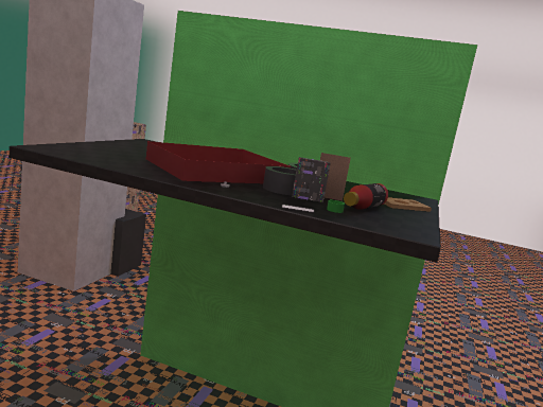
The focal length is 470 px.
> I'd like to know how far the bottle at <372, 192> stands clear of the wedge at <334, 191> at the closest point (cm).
approximately 3.3 cm
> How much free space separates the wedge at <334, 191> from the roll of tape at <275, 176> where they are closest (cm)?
approximately 1.9 cm
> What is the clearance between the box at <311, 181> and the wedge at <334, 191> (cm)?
approximately 4.9 cm
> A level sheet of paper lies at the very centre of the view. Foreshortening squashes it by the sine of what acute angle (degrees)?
approximately 13 degrees
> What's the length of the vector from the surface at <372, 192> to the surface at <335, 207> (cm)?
approximately 11.5 cm
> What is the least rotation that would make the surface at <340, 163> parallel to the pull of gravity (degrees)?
approximately 0 degrees
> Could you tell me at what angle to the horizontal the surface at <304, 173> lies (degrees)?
approximately 90 degrees
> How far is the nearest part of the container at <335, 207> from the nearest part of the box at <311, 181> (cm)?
approximately 4.8 cm
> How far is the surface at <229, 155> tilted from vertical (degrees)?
approximately 0 degrees
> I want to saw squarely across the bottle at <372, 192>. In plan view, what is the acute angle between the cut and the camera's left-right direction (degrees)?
approximately 35 degrees
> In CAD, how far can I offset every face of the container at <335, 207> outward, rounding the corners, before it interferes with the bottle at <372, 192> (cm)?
approximately 1.2 cm
